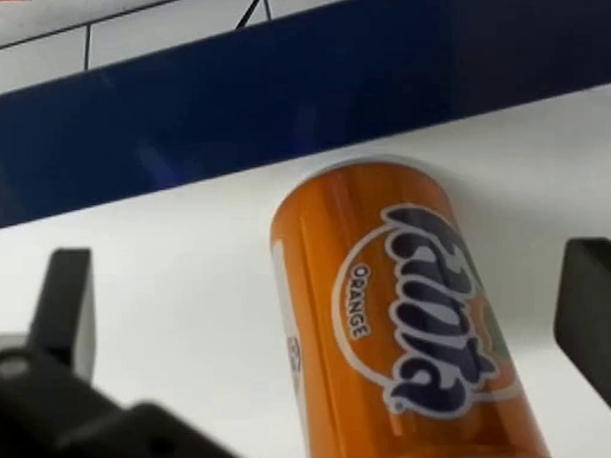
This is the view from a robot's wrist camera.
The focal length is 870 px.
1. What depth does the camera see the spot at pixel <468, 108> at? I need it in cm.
around 26.0 centimetres
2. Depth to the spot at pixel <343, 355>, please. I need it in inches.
around 8.3 inches
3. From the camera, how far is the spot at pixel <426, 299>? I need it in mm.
around 216 millimetres
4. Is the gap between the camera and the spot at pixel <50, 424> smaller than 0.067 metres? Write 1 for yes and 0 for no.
0
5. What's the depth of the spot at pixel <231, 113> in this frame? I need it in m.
around 0.277 metres
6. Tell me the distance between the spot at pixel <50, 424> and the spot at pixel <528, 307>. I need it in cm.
around 24.2 centimetres
